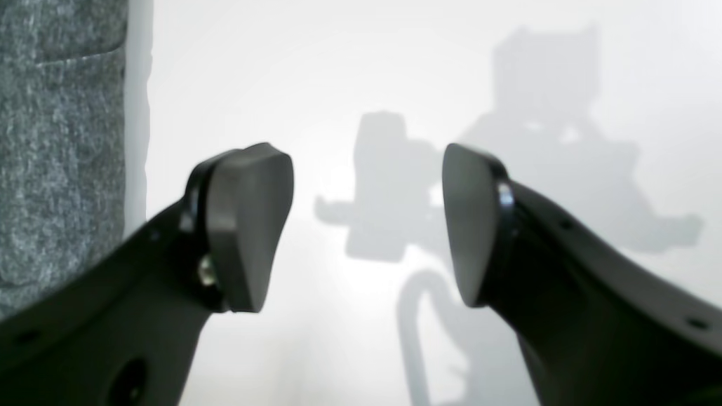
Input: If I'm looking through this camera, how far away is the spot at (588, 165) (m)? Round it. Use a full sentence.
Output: From the viewpoint of this photo, the spot at (588, 165) is 0.19 m away.
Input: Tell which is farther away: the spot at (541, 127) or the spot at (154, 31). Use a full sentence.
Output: Of the spot at (541, 127) and the spot at (154, 31), the one with the larger depth is the spot at (154, 31).
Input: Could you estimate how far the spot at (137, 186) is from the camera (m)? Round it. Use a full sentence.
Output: The z-distance from the camera to the spot at (137, 186) is 0.24 m.
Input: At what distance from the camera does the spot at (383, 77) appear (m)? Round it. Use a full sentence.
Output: In this image, the depth of the spot at (383, 77) is roughly 0.21 m.
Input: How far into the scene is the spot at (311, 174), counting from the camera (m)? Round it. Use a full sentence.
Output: In camera coordinates, the spot at (311, 174) has a depth of 0.22 m.
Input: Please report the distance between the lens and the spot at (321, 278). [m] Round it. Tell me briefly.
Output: The spot at (321, 278) is at a depth of 0.22 m.
